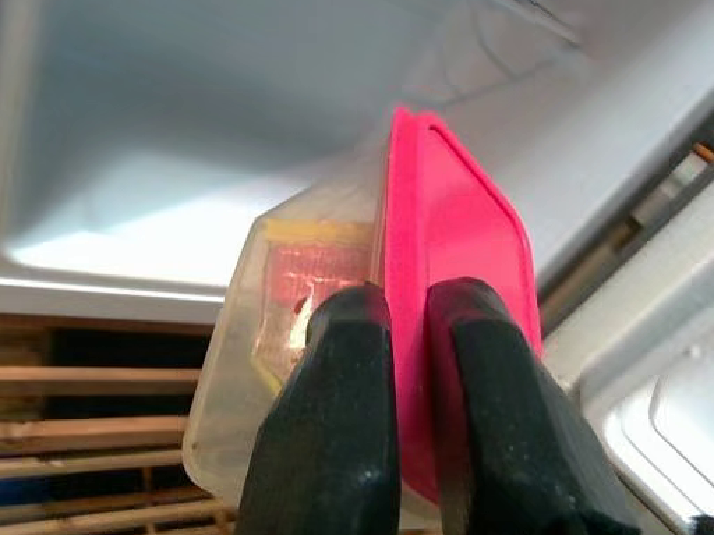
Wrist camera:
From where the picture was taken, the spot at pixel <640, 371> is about 353 mm away.
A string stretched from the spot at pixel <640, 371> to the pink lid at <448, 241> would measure 279 mm.
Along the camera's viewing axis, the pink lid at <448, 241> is 133 mm out.
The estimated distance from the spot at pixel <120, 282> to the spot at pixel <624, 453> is 303 mm.
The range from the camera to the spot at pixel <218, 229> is 359 mm.
